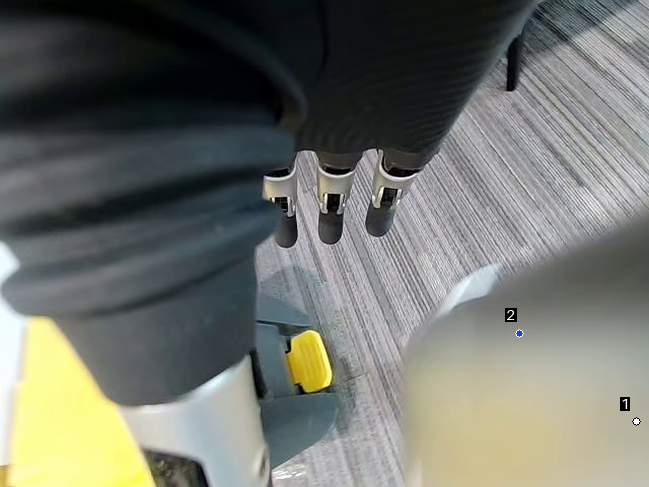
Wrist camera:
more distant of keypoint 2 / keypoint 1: keypoint 2
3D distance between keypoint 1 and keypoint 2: 2.3 inches
